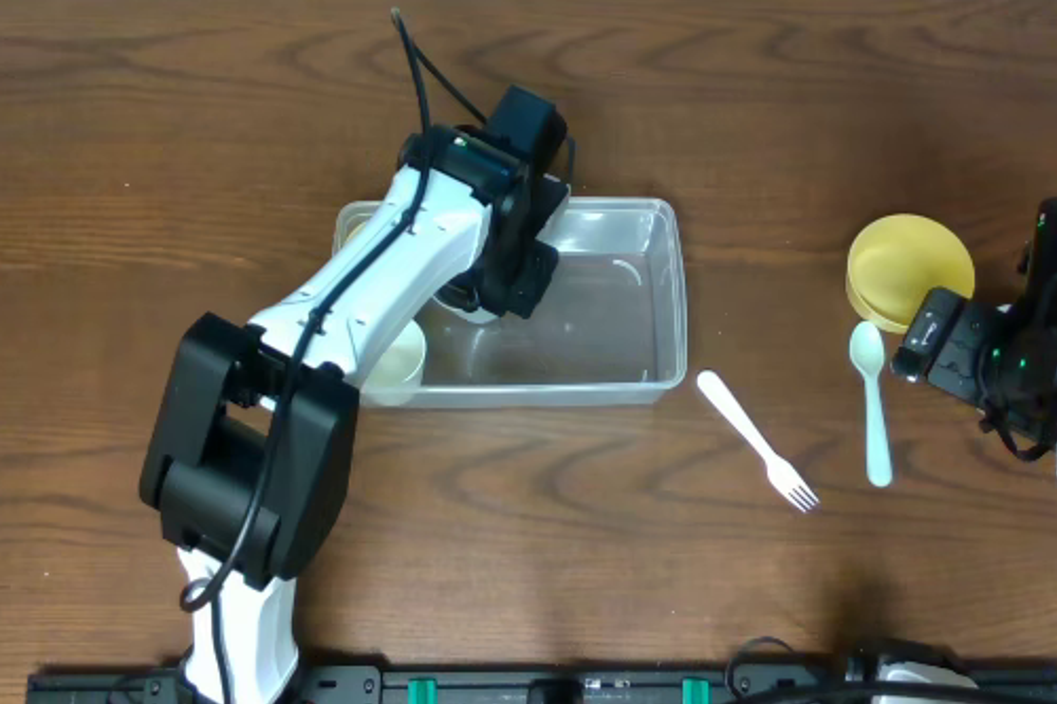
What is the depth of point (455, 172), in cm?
60.6
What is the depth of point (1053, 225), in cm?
55.5
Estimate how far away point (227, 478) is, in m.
0.50
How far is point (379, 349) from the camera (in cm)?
54.7
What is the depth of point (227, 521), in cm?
49.6
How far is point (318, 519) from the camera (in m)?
0.51
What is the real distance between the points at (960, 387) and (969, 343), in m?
0.03
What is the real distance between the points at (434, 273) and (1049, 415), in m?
0.34
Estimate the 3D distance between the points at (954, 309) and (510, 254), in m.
0.32
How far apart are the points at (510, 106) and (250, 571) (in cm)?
36.9
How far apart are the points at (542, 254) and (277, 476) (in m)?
0.37
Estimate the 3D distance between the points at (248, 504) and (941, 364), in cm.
46.0
